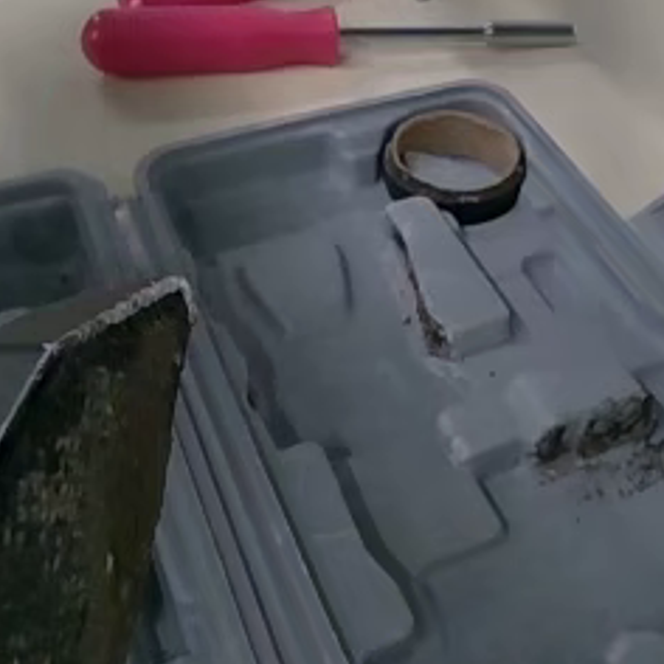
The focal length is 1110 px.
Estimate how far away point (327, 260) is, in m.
0.309
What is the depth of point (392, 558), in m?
0.237
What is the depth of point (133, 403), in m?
0.085
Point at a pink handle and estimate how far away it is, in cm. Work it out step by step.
Location: (130, 40)
Edge pixels: (83, 42), (339, 42)
Size in the image = 339 - 83 = 256 px
Actual size: about 8.6 cm
Distance = focal length * actual size / size in the image = 1110 * 8.6 / 256 = 37.3 cm
